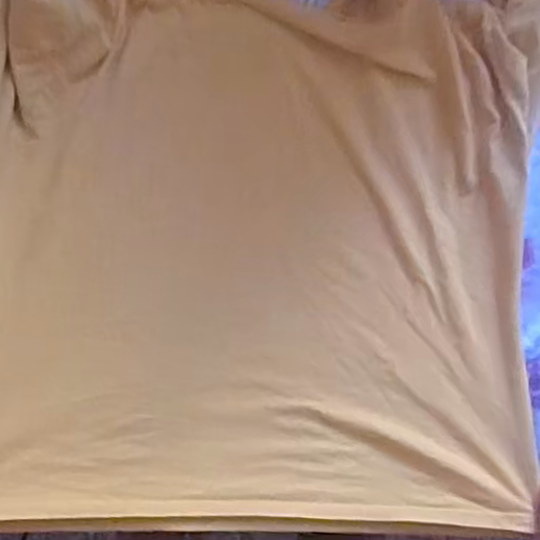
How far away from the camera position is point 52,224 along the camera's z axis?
2.271 feet

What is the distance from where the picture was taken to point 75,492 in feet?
2.057

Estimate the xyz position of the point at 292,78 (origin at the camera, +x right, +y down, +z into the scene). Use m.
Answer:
(0.022, -0.193, 0.709)

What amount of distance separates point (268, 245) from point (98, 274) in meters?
0.176

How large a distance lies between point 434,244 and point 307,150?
0.533 feet

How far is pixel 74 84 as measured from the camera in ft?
2.309

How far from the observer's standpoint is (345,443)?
66.4 centimetres

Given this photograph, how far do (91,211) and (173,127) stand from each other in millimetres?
122

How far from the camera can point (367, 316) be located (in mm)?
698

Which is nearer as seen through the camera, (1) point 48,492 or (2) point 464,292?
(1) point 48,492

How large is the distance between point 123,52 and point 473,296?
43.4 cm

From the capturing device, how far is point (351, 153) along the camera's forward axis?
0.719 metres

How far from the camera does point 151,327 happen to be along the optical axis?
69.5cm

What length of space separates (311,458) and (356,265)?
0.199m

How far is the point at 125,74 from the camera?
2.333 ft

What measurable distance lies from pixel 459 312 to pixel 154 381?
314mm

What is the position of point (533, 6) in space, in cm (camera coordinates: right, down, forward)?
(25.8, -25.8, 69.8)

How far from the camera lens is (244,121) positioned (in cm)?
72.0

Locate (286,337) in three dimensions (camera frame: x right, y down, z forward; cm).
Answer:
(1.5, 7.0, 69.7)
